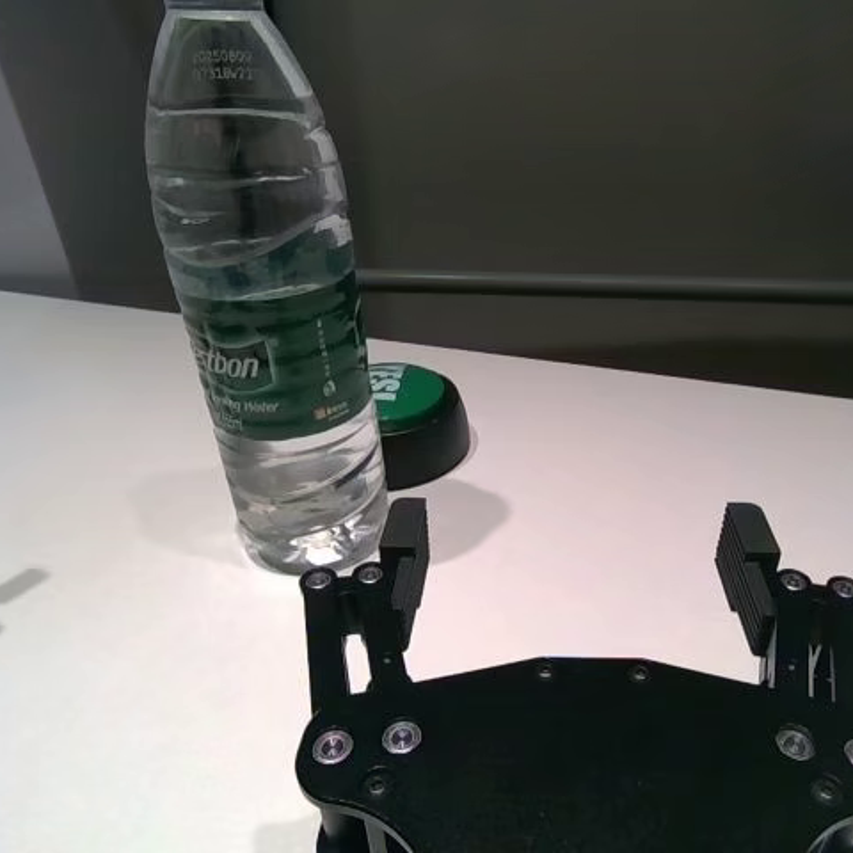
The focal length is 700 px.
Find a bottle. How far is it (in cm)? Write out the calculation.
Position in the image: (272, 320)
Edges: (177, 296), (356, 268)
Apparent size = √((356 - 177)² + (296 - 268)²) = 181 px
Actual size ≈ 5.8 cm
Depth = focal length × actual size / apparent size = 700 × 5.8 / 181 = 22.4 cm
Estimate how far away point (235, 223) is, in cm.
20.9
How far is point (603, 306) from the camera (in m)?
0.909
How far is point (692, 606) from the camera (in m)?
0.267
